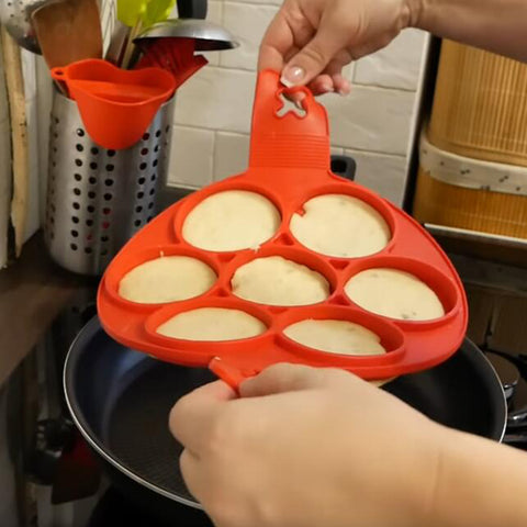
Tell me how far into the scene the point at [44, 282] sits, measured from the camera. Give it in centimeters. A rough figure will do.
Around 107 cm.
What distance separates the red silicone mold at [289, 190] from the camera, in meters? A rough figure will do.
Roughly 0.96 m from the viewpoint.
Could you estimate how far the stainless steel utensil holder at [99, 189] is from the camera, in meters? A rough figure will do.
About 1.02 m from the camera.
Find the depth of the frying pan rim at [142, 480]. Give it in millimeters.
Somewhere near 800 mm.
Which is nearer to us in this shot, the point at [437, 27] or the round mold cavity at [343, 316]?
The round mold cavity at [343, 316].
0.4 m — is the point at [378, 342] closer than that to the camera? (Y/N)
N
